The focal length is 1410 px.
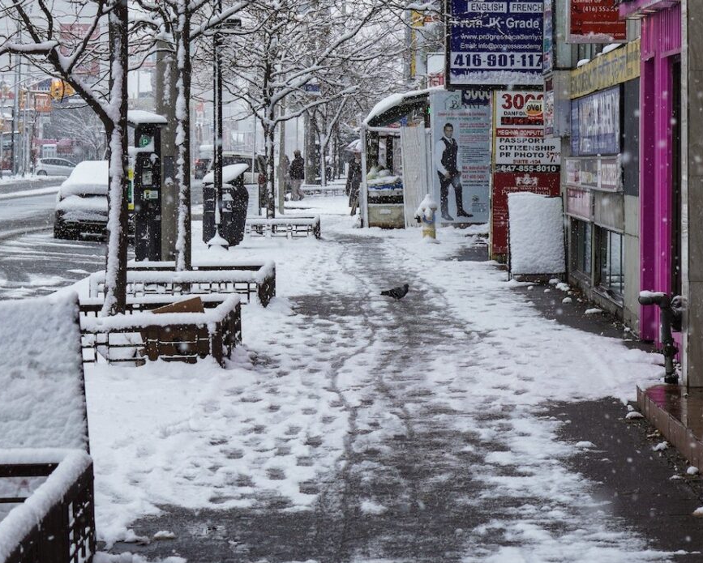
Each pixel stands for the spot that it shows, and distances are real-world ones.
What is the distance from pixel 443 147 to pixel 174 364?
20.7 m

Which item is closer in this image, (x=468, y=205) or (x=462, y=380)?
(x=462, y=380)

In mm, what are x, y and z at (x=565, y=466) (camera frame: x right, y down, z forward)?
(1243, 1073, 8142)

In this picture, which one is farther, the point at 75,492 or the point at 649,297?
the point at 649,297

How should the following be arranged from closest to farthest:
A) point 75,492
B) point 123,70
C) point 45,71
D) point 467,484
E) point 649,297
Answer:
1. point 75,492
2. point 467,484
3. point 649,297
4. point 123,70
5. point 45,71

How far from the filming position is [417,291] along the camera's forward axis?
19.7m

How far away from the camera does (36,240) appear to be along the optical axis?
3102cm

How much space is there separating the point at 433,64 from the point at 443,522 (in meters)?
34.8

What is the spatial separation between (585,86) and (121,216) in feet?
24.6

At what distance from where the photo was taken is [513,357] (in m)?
12.7

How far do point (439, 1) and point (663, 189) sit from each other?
13.5m

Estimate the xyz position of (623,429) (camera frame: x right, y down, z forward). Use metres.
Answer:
(1.80, 0.98, 9.27)

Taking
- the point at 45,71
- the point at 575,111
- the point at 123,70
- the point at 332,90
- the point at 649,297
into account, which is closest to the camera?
the point at 649,297

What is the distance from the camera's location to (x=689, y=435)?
8.19 m

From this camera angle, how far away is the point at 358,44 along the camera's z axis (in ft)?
140

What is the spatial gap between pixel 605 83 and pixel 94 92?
607cm

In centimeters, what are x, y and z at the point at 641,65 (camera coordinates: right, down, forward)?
(286, -213, 1390)

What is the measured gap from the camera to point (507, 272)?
74.5ft

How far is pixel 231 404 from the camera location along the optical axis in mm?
10279

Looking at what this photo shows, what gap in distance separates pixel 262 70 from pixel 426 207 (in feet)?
49.2

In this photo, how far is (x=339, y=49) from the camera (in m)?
45.1

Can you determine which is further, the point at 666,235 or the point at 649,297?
the point at 666,235

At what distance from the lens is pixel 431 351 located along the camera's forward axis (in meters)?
13.2
